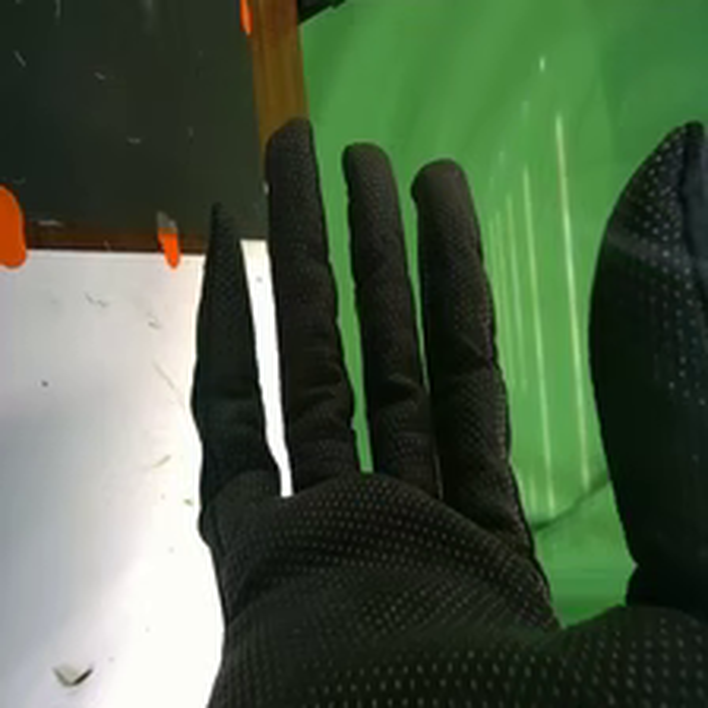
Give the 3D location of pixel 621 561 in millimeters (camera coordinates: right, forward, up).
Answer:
(844, 1134, -378)

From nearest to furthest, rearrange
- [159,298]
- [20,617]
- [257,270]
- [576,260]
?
[20,617] → [159,298] → [257,270] → [576,260]

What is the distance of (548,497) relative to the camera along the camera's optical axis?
1190mm

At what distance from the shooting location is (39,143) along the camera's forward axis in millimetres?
160

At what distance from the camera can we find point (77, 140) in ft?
0.57

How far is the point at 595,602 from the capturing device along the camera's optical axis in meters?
1.16

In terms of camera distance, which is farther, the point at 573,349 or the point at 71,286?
the point at 573,349

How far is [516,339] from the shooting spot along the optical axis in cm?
119.8

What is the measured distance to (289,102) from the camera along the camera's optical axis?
1.414ft

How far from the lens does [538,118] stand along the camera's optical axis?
1108 mm

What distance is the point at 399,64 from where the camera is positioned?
1.20m

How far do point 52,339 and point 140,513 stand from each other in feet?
0.21

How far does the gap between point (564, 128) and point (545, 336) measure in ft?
1.21

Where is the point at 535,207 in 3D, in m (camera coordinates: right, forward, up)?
(0.578, 1.154, 0.264)

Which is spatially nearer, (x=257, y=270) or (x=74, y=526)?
(x=74, y=526)

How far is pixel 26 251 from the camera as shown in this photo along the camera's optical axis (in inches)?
5.99

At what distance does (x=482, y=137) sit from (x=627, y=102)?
401 millimetres

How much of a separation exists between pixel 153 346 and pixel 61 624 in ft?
0.28

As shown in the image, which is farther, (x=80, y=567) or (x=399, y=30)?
(x=399, y=30)

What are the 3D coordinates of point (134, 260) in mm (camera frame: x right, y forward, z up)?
(-126, 199, 29)

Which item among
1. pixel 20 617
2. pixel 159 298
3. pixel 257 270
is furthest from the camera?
pixel 257 270

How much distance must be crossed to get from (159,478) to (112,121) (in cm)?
11.5

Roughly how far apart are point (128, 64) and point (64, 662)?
0.18 meters
